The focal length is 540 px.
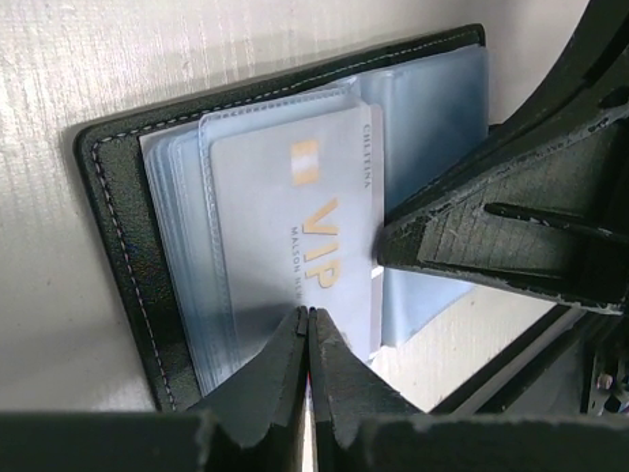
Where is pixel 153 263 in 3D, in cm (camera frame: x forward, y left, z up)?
(12.3, 3.7, -0.6)

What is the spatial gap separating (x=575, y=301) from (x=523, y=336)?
0.156m

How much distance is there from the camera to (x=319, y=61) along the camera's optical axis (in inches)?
6.03

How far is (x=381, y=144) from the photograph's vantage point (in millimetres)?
157

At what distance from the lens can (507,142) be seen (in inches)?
6.64

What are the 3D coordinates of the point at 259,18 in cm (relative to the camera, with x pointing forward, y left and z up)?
(13.7, 1.4, 5.5)

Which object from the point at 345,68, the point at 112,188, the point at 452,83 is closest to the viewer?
the point at 112,188

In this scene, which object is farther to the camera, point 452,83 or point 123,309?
point 452,83

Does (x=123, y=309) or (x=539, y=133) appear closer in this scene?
(x=123, y=309)

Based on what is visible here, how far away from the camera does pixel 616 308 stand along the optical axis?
16.5 cm

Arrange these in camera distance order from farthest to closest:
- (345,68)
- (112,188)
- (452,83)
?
(452,83) → (345,68) → (112,188)

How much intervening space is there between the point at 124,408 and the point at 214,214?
5.3 centimetres

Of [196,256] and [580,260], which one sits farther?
[580,260]

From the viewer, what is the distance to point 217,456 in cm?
3.6

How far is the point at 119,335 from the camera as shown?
12.4 centimetres

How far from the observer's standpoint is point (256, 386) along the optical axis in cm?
8.8

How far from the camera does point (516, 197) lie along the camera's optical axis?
16.1cm

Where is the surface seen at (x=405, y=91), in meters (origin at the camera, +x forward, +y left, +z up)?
(0.165, -0.028, 0.044)

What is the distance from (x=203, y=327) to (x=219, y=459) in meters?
0.099

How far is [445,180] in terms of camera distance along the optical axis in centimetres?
16.5

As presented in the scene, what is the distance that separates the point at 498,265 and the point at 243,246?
83 mm

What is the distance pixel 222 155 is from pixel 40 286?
0.158ft
